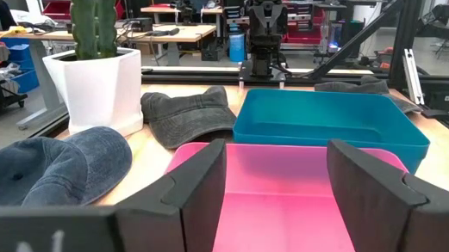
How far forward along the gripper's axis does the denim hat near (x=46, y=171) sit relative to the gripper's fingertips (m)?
0.167 m
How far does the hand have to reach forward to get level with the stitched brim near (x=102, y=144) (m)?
0.251 m
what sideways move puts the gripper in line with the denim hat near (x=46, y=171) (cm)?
24.1 cm left
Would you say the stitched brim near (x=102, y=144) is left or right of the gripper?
Left
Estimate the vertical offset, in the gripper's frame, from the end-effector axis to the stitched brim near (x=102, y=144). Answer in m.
0.131 m down
